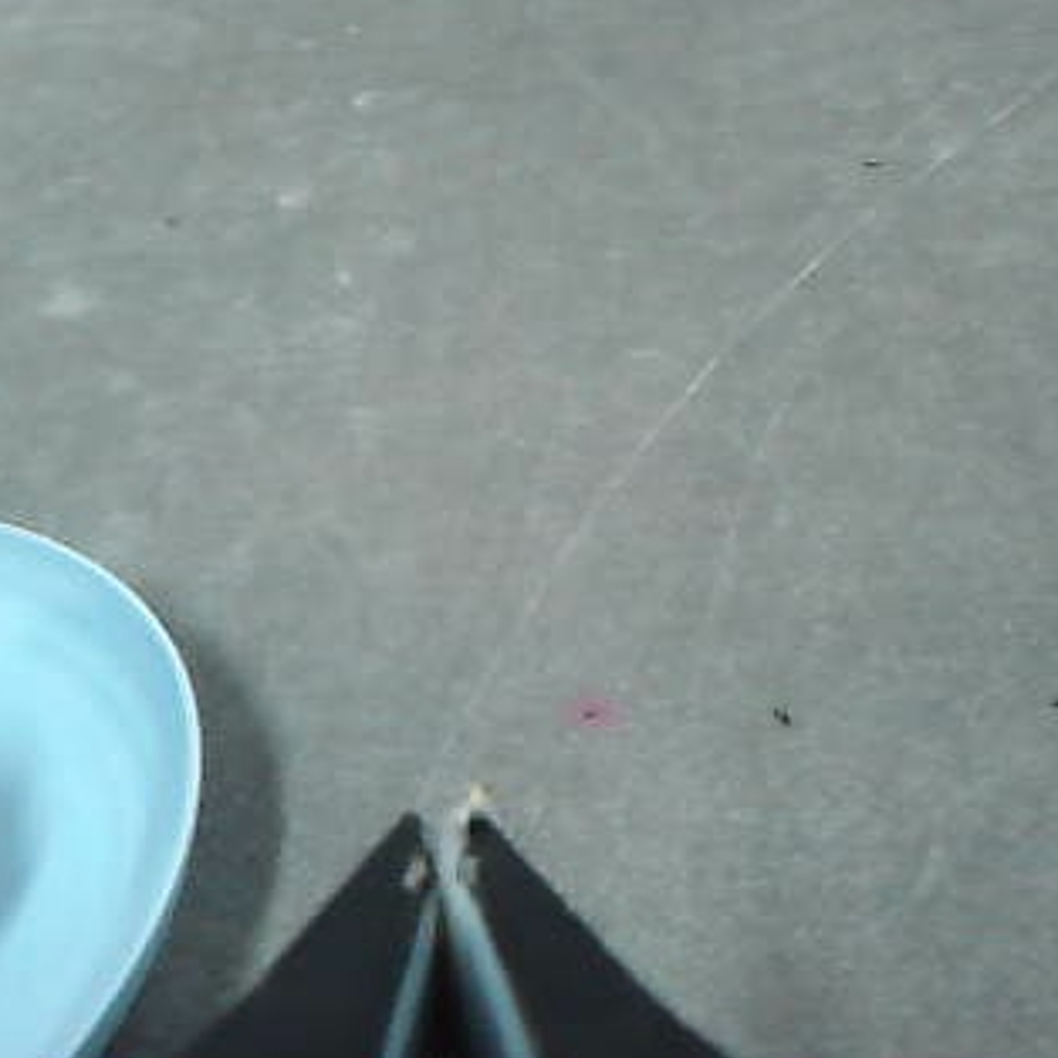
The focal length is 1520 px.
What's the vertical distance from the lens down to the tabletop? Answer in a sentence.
It's 21.0 cm up.

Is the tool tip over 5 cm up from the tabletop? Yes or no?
yes

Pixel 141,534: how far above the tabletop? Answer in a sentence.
It's 0.0 cm up.

